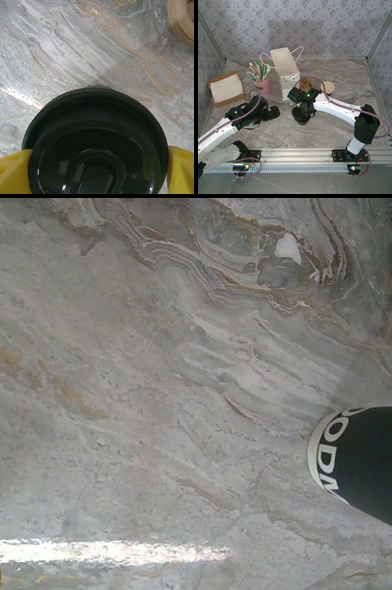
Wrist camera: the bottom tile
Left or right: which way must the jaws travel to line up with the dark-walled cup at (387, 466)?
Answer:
right
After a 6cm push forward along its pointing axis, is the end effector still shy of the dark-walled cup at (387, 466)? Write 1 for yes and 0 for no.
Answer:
1
